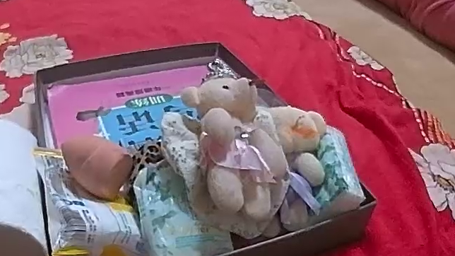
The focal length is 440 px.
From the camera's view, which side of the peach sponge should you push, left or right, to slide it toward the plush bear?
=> Left
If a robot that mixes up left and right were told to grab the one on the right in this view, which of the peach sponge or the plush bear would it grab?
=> The peach sponge
